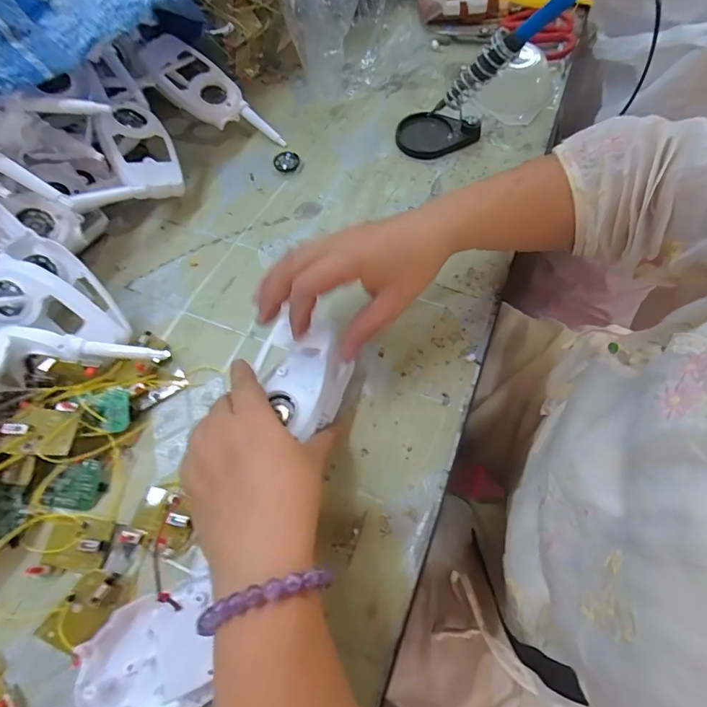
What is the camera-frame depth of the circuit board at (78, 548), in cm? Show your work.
Opposite edges: (44, 545), (111, 544)
Actual size across the line of sight ≈ 4.5 cm
Size in pixels = √((111 - 44)² + (545 - 544)²) = 67 px
Focal length ≈ 420 px
Distance = focal length × actual size / size in pixels = 420 × 4.5 / 67 = 28.2 cm
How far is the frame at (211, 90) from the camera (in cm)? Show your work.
Opposite edges: (149, 41), (282, 147)
Actual size across the line of sight ≈ 18.7 cm
Size in pixels = √((282 - 149)² + (147 - 41)²) = 170 px
Distance = focal length × actual size / size in pixels = 420 × 18.7 / 170 = 46.2 cm
